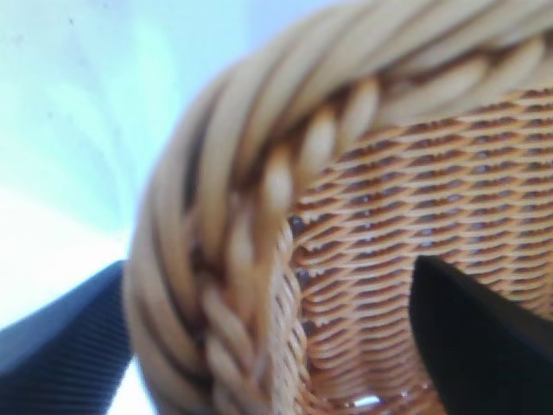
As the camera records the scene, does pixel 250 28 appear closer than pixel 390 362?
Yes

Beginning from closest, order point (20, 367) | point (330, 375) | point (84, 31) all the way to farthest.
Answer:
point (20, 367)
point (84, 31)
point (330, 375)

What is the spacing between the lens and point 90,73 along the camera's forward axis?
0.130 metres

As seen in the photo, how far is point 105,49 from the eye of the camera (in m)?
0.129

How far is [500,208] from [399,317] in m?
0.054

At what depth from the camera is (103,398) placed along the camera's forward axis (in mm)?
101

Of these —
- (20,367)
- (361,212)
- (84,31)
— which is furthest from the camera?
(361,212)

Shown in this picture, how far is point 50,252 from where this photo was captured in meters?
0.146

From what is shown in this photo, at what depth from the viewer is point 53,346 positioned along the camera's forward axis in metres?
0.079

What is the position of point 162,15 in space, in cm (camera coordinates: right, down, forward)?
(-3.5, -5.2, 12.9)

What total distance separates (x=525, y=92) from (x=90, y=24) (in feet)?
0.450

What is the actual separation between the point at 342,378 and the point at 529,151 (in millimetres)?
106

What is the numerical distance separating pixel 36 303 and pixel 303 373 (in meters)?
0.095

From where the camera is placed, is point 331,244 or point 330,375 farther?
point 330,375

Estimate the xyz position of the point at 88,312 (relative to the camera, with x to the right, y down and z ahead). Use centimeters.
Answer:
(-4.0, 2.4, 9.3)

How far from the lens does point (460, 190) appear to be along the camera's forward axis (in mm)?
153

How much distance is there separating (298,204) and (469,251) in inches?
2.73

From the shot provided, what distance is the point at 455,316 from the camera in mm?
99

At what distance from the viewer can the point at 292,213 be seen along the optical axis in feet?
0.459

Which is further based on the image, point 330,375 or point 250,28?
point 330,375

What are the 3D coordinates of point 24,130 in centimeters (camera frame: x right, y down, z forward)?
(-7.5, -1.9, 13.1)

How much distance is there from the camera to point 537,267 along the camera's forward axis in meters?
0.176

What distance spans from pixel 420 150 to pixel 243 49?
6.5 cm
